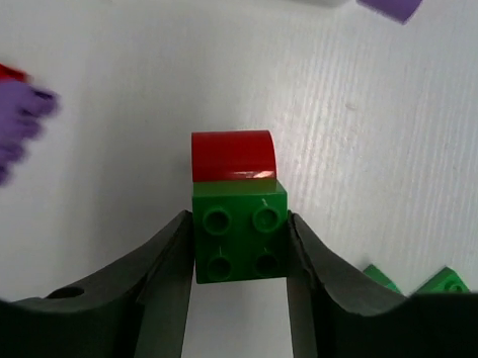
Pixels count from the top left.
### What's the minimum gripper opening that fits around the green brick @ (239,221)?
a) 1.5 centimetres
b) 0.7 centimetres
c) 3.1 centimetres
c

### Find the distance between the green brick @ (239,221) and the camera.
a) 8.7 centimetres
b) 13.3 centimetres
b

